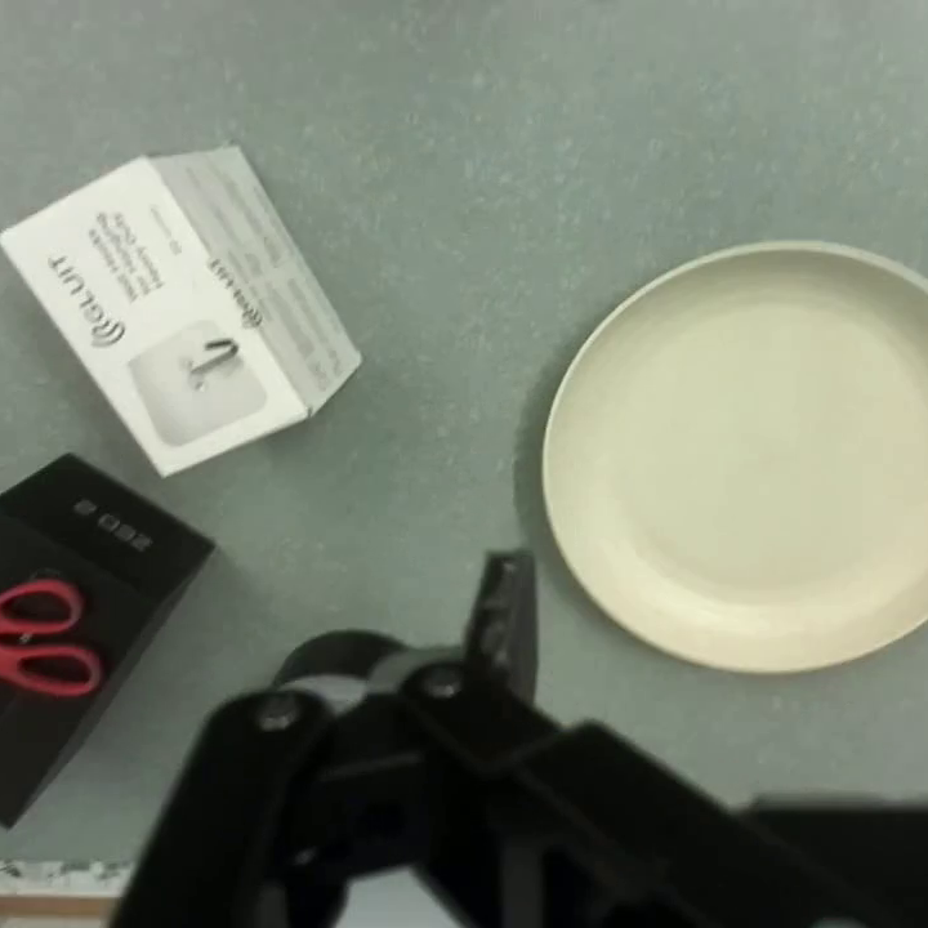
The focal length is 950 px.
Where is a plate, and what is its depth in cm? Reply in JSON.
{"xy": [780, 442], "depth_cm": 53.6}
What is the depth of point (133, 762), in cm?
64.8
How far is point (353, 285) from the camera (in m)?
0.517
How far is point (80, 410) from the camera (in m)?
0.553
